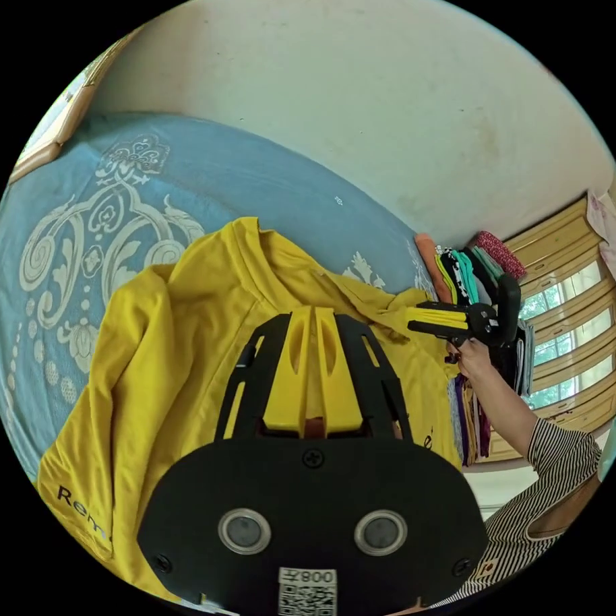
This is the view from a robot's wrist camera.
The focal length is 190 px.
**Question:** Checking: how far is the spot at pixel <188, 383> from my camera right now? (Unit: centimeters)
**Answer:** 13.5

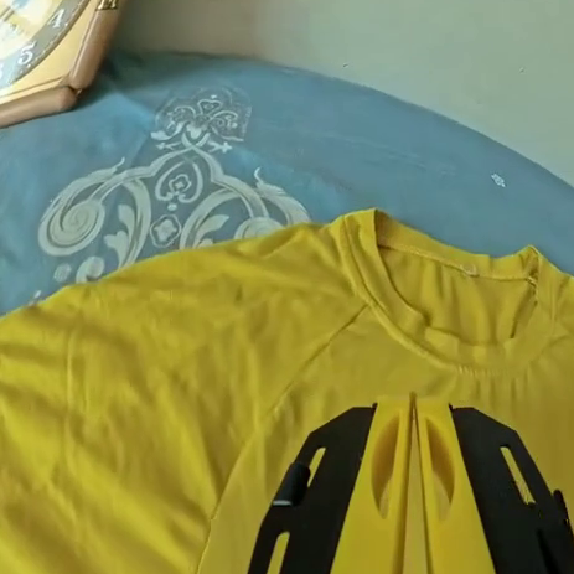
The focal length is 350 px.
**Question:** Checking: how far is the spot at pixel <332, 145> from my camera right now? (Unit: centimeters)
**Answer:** 43.6

